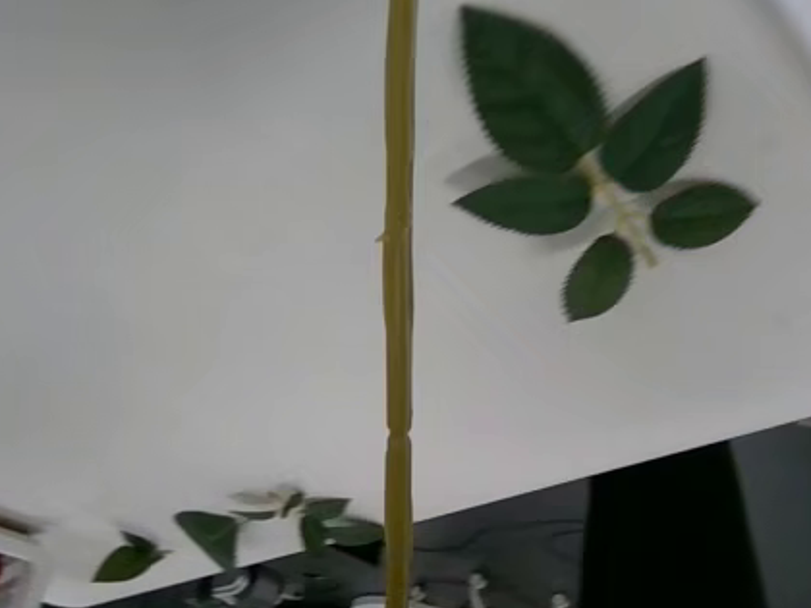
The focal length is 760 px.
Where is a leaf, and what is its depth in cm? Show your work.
Position in the image: (533, 99)
Endpoints: (462, 11), (582, 154)
Size in pixels = √((582 − 462)² + (154 − 11)²) = 187 px
Physical size ≈ 7.4 cm
Depth = focal length × physical size / size in pixels = 760 × 7.4 / 187 = 30.1 cm
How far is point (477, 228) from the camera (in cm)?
36.1
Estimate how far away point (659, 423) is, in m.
0.498
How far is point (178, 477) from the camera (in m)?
0.699
